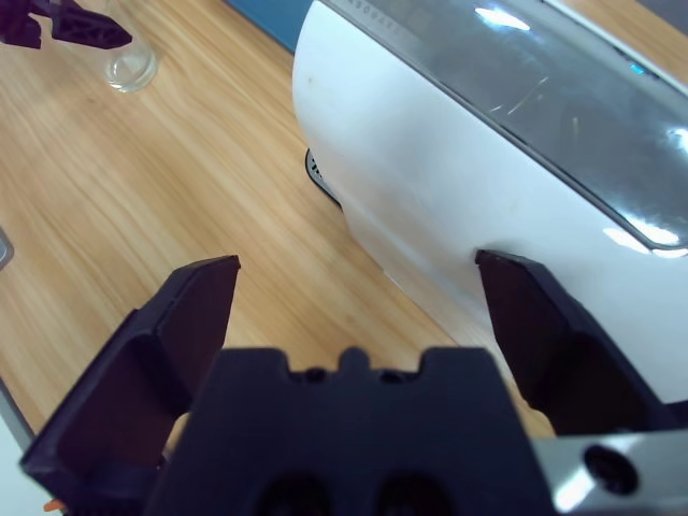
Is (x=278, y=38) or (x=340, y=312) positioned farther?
(x=278, y=38)

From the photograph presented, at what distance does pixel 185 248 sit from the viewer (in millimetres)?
339

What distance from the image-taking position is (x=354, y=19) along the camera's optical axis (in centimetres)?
11.3

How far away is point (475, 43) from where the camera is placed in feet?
0.341

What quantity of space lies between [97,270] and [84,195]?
9.3 cm

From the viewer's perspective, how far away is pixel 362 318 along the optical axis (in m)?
0.310

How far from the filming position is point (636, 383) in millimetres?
60

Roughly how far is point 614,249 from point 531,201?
27mm

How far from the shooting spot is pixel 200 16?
0.384m

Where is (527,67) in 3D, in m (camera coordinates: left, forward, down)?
(-0.055, 0.101, -0.066)

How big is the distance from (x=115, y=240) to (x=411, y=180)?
1.182 feet

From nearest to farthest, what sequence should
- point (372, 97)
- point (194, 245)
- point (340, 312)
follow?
point (372, 97) → point (340, 312) → point (194, 245)

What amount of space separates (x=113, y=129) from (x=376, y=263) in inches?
13.74

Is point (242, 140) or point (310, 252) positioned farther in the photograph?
point (242, 140)

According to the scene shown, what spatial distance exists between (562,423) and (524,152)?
0.077 meters

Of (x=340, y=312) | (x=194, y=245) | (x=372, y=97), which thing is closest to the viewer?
(x=372, y=97)

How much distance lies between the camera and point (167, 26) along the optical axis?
38.6 cm

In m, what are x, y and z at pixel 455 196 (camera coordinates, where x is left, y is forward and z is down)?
(-0.037, 0.116, -0.028)

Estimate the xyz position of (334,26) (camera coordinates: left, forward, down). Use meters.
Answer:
(0.007, 0.116, -0.090)

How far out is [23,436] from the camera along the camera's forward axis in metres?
0.323

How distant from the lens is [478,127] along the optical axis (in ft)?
0.336

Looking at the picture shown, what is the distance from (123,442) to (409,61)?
133mm
